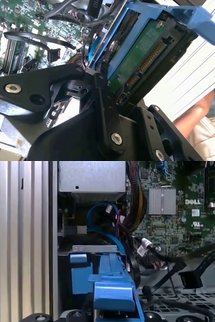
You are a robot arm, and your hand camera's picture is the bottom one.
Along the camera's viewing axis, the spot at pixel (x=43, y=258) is 359mm out.
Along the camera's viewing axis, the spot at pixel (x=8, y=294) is 354mm out.
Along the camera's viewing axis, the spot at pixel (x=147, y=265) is 358mm out.
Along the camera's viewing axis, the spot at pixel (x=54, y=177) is 189mm out.
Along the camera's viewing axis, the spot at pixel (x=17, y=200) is 348mm out.
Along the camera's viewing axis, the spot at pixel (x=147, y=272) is 355mm out.
